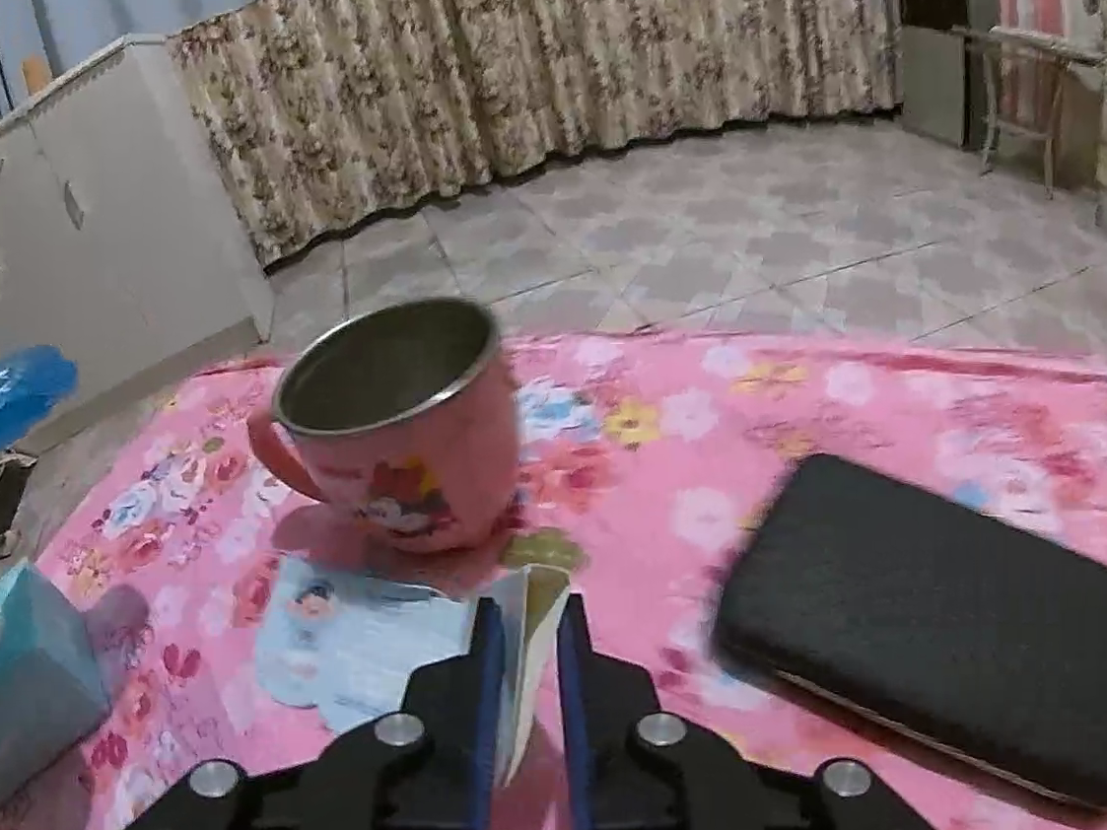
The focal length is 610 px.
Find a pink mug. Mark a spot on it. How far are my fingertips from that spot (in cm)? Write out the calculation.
Where the fingertips would meet: at (530, 622), depth ≈ 12.9 cm
Pink mug: at (405, 439), depth ≈ 16.3 cm
Forward = object depth − fingertip depth = 16.3 − 12.9 = 3.4 cm
Right of the fingertips ≈ -3.4 cm
Down from the fingertips ≈ -4.1 cm
Straight-line distance = √(forward² + right² + down²) = √(3.4² + (-3.4)² + (-4.1)²) = 6.3 cm
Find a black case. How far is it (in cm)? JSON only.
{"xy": [947, 626], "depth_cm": 13.4}
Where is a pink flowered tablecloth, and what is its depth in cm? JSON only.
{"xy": [868, 399], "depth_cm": 21.9}
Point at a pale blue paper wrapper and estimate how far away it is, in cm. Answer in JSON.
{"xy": [376, 636], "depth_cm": 19.5}
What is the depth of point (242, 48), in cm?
148.4
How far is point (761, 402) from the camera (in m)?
0.232
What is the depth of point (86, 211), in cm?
112.8
